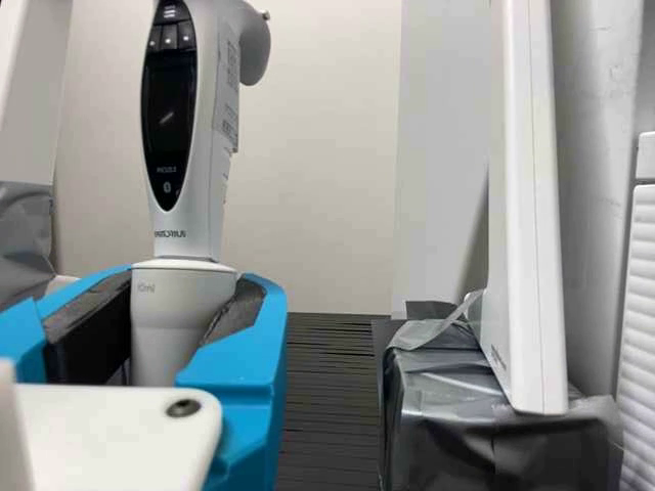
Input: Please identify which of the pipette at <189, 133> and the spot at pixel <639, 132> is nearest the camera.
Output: the pipette at <189, 133>
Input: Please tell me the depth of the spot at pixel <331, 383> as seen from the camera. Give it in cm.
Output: 48 cm
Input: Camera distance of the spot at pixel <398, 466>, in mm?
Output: 187 mm
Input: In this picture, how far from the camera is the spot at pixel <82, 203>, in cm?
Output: 98 cm
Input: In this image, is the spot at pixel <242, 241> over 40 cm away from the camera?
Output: yep
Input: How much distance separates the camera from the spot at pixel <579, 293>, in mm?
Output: 224 mm
